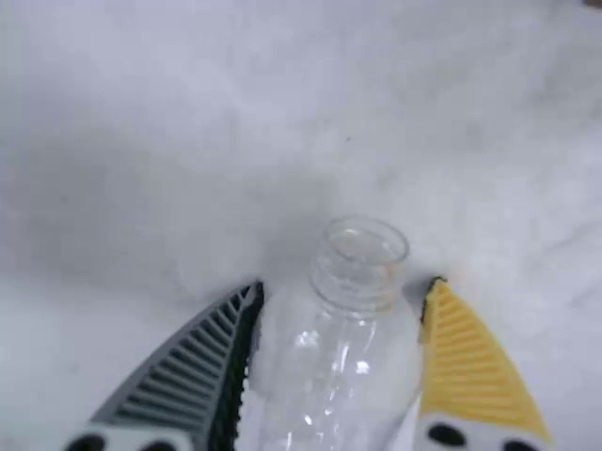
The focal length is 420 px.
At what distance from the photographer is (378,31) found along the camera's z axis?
8.5cm

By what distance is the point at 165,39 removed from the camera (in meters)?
0.084

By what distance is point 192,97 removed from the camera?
9.0 cm

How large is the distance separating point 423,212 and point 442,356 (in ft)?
0.116

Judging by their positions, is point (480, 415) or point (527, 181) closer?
point (480, 415)

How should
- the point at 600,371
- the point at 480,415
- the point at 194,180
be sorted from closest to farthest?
the point at 480,415, the point at 194,180, the point at 600,371

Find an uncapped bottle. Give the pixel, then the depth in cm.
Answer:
(356, 258), 11.1 cm

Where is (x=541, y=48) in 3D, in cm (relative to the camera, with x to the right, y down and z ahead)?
(5.0, -3.7, 8.8)

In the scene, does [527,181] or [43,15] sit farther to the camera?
[527,181]

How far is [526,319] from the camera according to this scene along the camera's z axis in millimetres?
131

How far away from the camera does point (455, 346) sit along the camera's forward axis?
0.320 feet

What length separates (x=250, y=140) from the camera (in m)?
0.096

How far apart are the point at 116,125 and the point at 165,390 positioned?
2.24 inches

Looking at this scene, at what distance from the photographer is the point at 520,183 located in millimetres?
106

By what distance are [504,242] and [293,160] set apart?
0.063 m

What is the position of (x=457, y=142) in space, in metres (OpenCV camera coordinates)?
(0.036, -0.020, 0.099)

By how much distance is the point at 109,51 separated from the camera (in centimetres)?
8.5

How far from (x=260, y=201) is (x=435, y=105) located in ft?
0.152
